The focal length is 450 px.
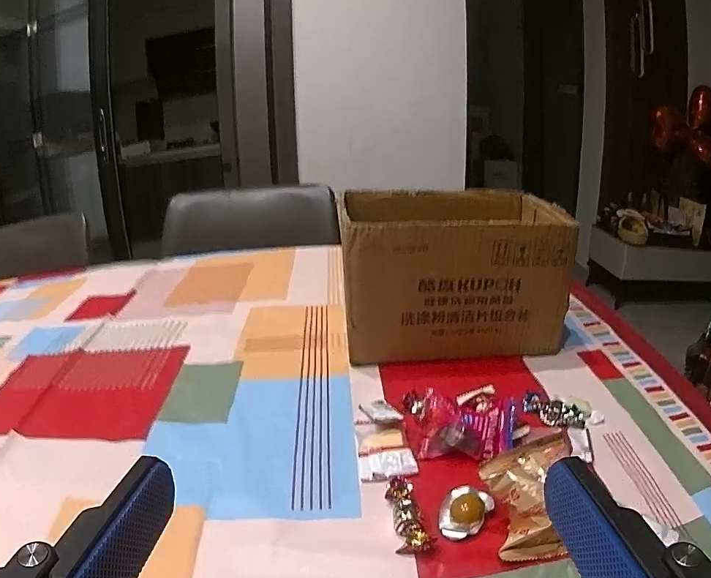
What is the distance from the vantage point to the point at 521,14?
10.154ft

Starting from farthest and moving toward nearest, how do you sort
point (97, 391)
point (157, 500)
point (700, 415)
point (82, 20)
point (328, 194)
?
point (82, 20)
point (328, 194)
point (97, 391)
point (700, 415)
point (157, 500)

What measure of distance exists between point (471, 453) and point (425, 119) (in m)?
1.38

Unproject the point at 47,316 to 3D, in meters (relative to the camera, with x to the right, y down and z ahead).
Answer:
(-0.503, 0.033, 0.610)

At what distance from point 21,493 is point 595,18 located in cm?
311.2

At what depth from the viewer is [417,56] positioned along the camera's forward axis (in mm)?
1398

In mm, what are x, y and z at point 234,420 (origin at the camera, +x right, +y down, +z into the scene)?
(-109, 116, 381)

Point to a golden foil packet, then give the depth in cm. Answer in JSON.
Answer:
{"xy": [526, 494], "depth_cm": 23.8}

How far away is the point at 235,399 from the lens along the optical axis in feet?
1.34

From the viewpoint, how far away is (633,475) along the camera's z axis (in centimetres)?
28.7

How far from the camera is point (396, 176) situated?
156.3 cm

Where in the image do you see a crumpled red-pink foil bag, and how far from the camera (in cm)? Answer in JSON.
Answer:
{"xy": [449, 426], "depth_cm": 32.6}

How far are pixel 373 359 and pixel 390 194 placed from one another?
201 mm

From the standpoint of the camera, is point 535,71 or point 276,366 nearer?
point 276,366

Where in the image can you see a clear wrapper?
[465,510]

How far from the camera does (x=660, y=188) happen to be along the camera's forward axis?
232.5 centimetres

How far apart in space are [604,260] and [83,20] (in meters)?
2.86

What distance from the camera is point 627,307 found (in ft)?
7.48

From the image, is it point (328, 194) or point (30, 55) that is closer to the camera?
point (328, 194)

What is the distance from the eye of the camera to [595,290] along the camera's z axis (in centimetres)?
246.7
